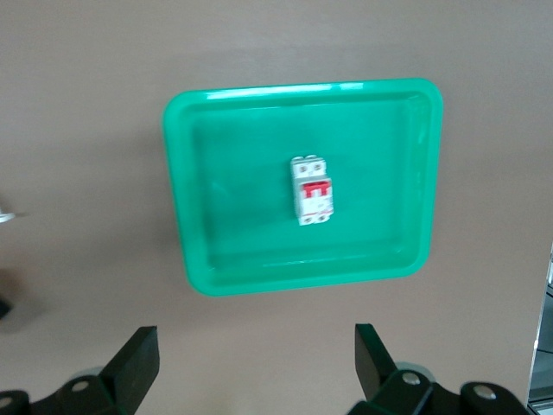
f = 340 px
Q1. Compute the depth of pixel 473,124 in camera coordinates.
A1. About 43.8 centimetres from the camera.

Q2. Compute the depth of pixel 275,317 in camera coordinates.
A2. About 50.5 centimetres from the camera.

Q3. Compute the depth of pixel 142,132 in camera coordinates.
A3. About 40.2 centimetres from the camera.

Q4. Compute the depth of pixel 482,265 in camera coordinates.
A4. About 51.2 centimetres from the camera.

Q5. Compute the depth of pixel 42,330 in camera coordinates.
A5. About 47.3 centimetres from the camera.

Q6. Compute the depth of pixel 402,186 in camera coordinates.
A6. About 45.6 centimetres from the camera.

